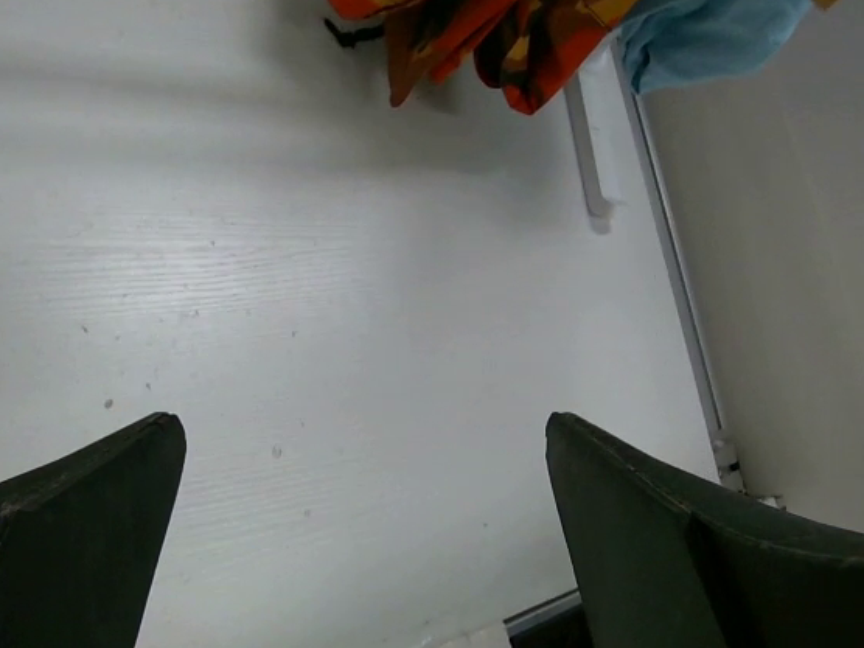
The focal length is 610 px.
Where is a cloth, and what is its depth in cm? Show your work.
Location: (695, 30)
Opposite edges: (622, 34), (790, 34)
Span in the image = 790 - 622 = 168 px
Real span ≈ 11.6 cm
Depth = focal length · real span / span in the image = 610 · 11.6 / 168 = 42.1 cm
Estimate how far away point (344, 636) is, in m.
0.404
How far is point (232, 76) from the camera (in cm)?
44.4
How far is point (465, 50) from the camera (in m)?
0.428
